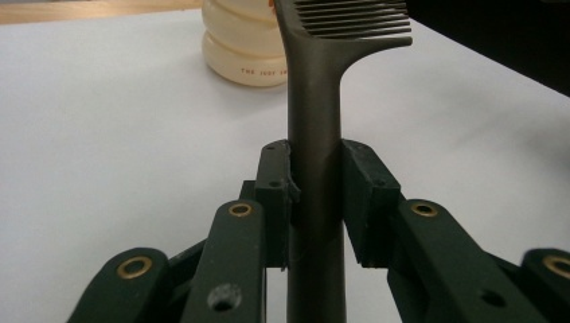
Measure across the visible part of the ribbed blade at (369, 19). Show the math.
True span ≈ 3.7 cm
Endpoints: (300, 19), (408, 19)
Apparent span = 408 - 300 = 108 px
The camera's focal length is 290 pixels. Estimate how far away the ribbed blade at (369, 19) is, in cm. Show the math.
Distance from the camera = focal length * true span / apparent span = 290 * 3.7 / 108 = 9.9 cm
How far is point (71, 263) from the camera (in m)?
0.150
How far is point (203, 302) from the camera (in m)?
0.045
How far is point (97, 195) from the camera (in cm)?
17.8
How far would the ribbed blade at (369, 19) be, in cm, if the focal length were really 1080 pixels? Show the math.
Distance from the camera = focal length * true span / apparent span = 1080 * 3.7 / 108 = 37.0 cm
